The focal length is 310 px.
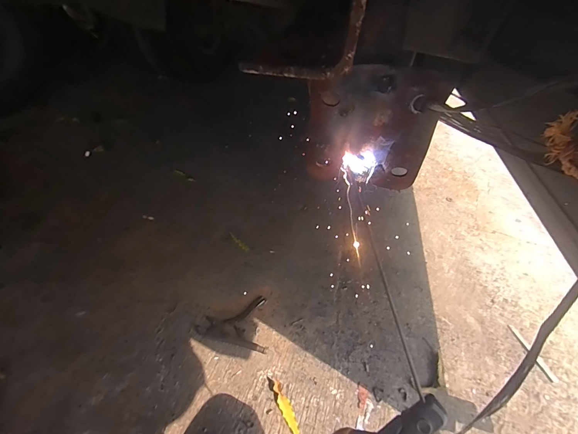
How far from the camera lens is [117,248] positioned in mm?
1110

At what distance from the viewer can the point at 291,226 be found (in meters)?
1.28

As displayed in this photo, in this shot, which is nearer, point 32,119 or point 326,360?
point 326,360

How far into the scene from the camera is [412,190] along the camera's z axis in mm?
1539

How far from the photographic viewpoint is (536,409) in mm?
834

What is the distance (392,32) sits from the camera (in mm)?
281

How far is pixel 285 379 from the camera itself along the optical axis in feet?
2.71

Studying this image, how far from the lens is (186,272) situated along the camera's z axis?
1064mm

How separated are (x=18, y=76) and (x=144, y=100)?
0.63 m

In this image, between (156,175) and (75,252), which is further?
(156,175)

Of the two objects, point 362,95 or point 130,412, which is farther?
point 130,412

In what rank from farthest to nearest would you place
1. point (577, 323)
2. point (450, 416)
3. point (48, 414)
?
point (577, 323) > point (450, 416) > point (48, 414)

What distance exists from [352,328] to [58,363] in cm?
81.4

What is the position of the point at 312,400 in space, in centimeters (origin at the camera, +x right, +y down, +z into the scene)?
(6.1, 47.3, 79.2)

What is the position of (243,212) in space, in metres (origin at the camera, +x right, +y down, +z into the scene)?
(-0.193, -0.019, 1.310)

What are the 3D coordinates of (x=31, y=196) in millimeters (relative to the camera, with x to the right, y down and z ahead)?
(-1049, -83, 1252)

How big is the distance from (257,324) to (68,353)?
50.8 cm

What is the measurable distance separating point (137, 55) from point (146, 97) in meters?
0.30

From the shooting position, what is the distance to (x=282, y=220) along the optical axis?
1304 millimetres

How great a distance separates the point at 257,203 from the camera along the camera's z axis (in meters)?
1.36

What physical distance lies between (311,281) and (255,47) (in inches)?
75.07

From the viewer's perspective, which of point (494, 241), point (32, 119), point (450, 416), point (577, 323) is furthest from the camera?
point (32, 119)

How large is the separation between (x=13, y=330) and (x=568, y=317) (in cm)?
172.8
